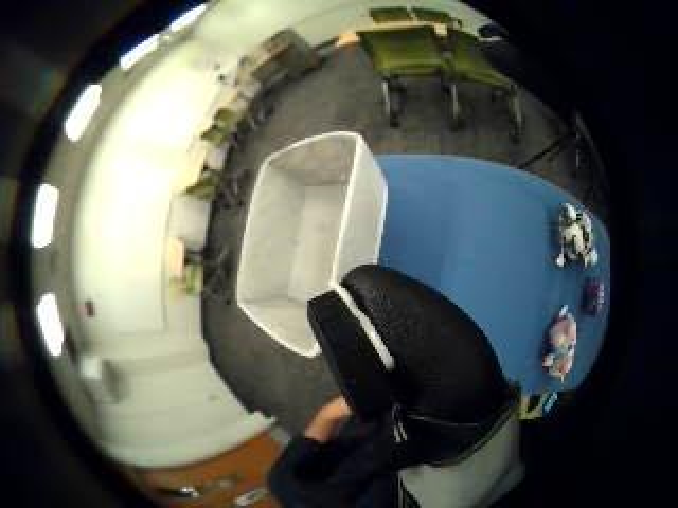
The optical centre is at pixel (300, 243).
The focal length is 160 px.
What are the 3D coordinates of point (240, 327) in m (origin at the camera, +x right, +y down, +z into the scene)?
(-0.729, 1.004, 1.757)

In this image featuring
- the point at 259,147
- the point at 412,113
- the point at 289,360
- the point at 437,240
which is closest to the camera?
the point at 437,240

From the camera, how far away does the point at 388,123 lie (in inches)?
40.81

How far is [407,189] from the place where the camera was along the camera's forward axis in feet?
0.979

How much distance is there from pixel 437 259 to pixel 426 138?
46.47 inches

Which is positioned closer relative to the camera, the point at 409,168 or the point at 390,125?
the point at 409,168

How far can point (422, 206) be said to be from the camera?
276 millimetres

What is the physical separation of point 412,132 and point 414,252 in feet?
4.047

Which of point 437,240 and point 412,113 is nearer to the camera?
point 437,240

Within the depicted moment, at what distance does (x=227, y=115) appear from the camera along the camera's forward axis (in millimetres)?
1847

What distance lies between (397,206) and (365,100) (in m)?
1.634

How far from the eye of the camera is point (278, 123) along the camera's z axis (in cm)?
190.3

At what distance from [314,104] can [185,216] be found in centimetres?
235.3

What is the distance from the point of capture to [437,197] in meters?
0.258

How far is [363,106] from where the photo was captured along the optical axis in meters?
1.196

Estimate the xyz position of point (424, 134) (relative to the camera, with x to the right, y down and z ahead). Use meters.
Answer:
(0.897, -0.798, 0.862)

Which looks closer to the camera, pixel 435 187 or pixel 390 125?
pixel 435 187

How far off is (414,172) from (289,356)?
1582 millimetres

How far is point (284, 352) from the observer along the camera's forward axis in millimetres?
1319

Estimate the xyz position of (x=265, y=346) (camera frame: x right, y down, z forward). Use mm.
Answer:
(-361, 1045, 1471)

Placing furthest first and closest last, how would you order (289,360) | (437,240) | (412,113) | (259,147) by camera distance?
(259,147)
(289,360)
(412,113)
(437,240)

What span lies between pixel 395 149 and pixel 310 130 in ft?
3.119

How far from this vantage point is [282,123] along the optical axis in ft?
6.057
